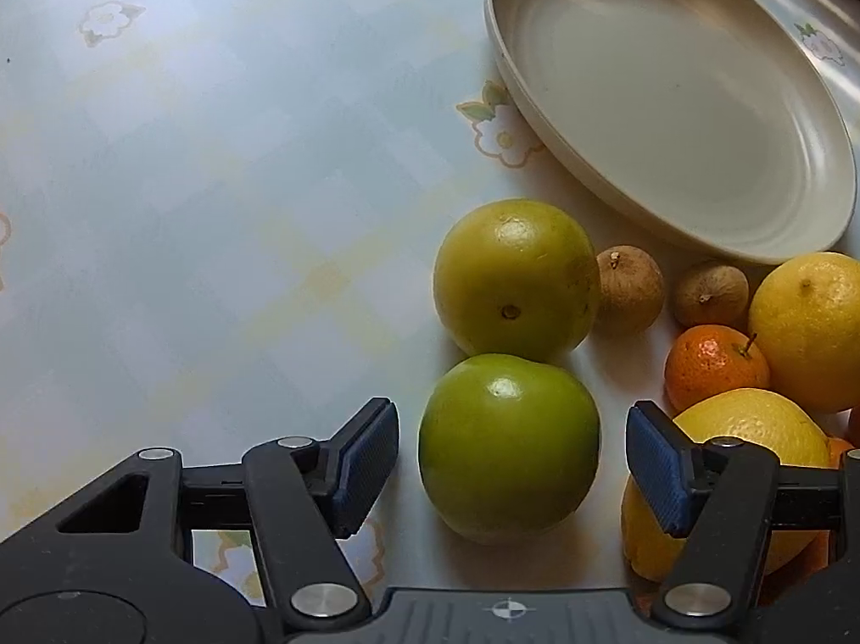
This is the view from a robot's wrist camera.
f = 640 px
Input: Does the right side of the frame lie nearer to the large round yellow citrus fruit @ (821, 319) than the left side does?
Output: yes
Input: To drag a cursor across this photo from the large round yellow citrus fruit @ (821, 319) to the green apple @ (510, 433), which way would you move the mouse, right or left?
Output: left
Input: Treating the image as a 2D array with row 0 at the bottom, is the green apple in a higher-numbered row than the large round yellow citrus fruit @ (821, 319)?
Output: no
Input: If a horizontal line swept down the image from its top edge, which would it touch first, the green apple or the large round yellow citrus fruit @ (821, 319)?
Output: the large round yellow citrus fruit
